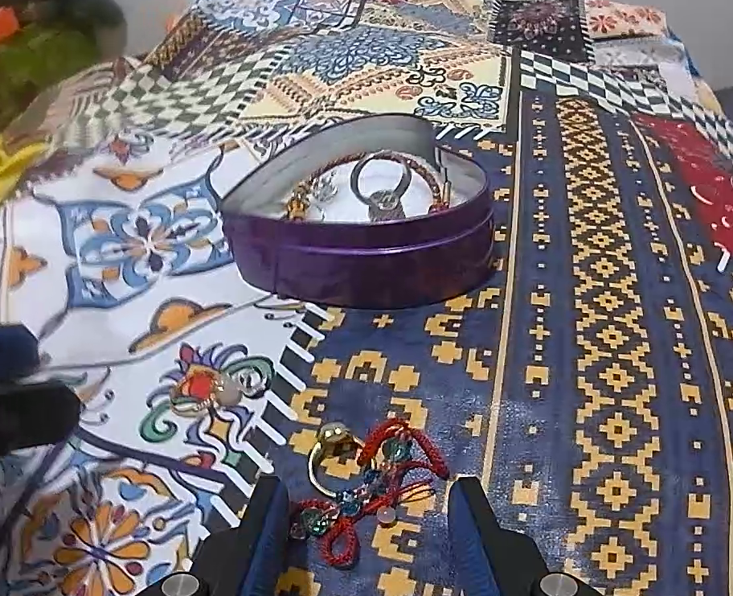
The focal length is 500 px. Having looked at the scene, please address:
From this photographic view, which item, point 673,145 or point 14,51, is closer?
point 673,145

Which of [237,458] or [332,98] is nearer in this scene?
[237,458]

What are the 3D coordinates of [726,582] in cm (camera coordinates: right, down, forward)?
(9.3, 6.7, 8.5)

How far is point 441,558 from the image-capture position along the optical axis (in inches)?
4.30

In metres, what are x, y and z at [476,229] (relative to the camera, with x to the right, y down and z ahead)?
(0.036, -0.023, 0.162)

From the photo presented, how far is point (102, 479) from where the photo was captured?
13.1 cm

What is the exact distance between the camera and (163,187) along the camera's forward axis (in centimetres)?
26.3

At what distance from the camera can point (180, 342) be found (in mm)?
177

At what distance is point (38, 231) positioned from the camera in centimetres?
21.3

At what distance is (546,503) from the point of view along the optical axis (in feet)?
0.370

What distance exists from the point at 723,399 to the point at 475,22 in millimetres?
709

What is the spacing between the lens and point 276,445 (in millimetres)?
140

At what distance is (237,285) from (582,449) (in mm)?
144

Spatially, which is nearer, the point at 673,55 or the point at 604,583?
the point at 604,583

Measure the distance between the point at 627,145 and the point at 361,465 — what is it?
223 mm

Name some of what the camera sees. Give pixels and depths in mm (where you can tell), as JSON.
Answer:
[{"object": "ring", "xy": [382, 193]}, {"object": "red cord", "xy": [339, 544]}, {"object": "patterned quilt", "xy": [619, 354], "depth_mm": 141}]

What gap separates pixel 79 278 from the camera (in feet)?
0.630

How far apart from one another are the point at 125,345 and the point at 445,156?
14.4 centimetres
